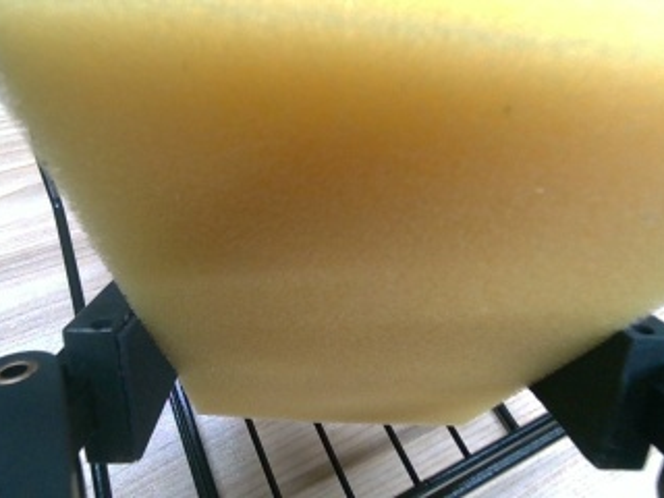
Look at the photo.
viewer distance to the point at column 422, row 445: 0.163 m
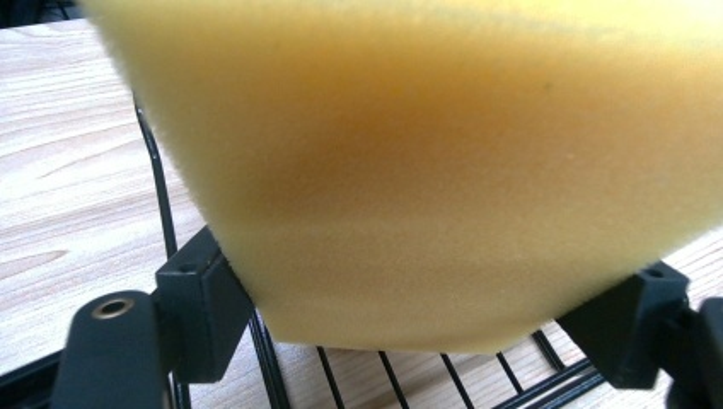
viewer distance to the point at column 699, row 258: 0.185 m
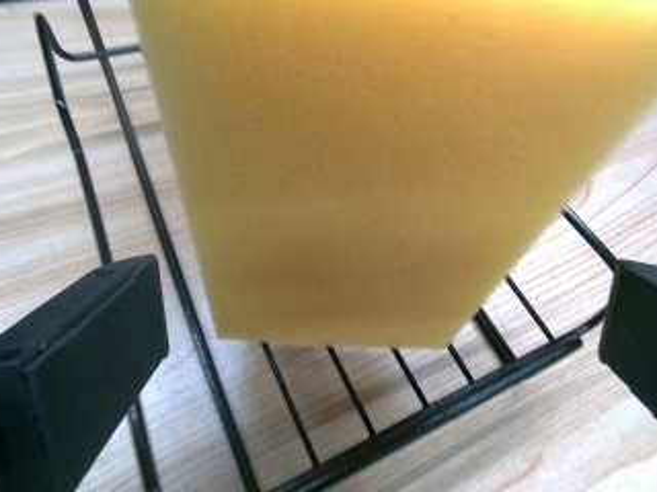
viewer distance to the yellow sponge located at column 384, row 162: 0.070 m
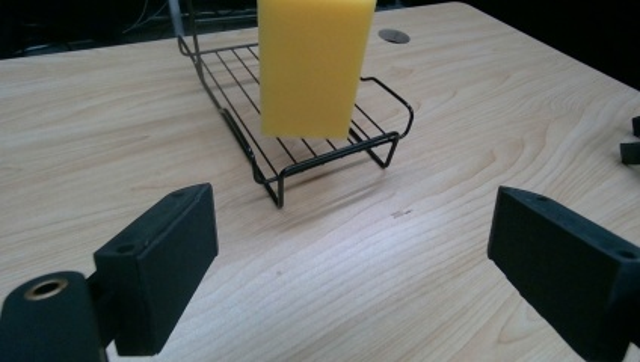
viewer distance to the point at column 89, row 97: 0.319 m
